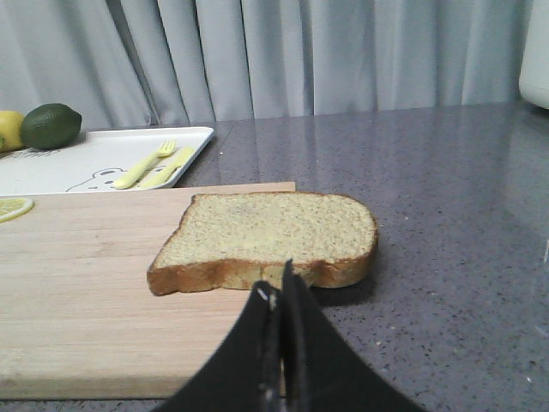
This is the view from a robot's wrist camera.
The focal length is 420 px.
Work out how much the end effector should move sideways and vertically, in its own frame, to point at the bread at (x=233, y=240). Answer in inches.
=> The gripper should go 1.1 in to the left and 2.1 in down.
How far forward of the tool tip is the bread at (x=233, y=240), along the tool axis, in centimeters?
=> Around 15.1 cm forward.
